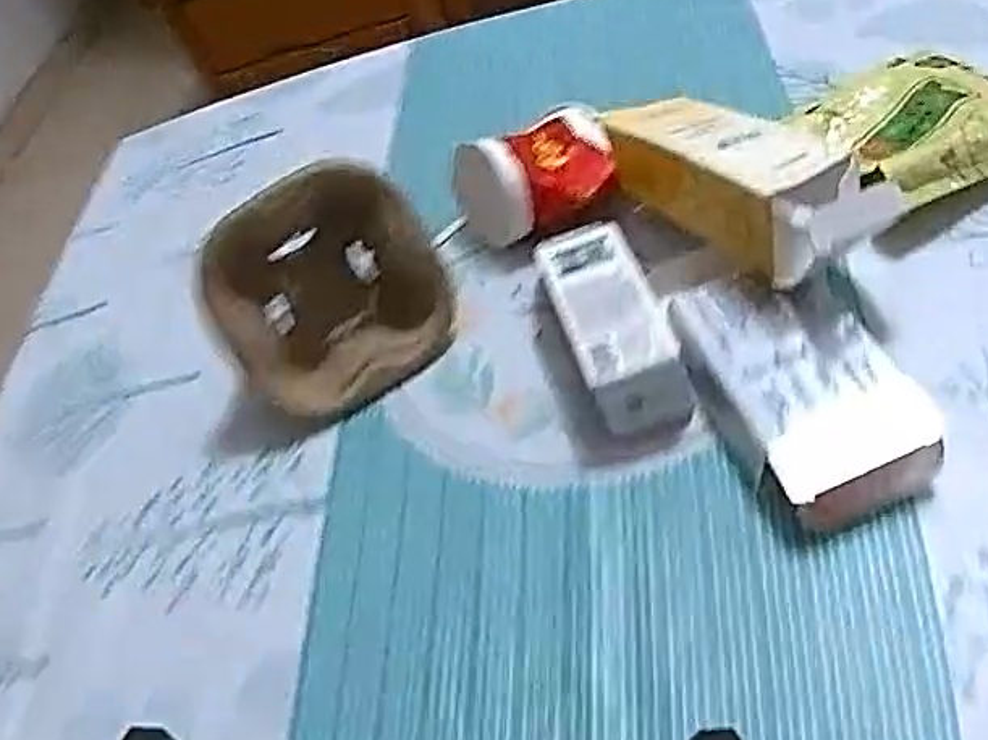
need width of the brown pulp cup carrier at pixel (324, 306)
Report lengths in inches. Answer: It's about 4.0 inches across.
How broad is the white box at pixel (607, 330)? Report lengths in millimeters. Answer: About 41 millimeters.
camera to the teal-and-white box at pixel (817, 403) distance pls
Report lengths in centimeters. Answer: 32.6 centimeters.
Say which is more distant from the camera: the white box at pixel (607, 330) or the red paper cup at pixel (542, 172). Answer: The red paper cup, by depth.
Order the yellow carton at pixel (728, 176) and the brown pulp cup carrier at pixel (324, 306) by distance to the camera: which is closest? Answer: That's the yellow carton.
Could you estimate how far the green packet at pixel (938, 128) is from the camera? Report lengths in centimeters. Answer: Approximately 38.4 centimeters.
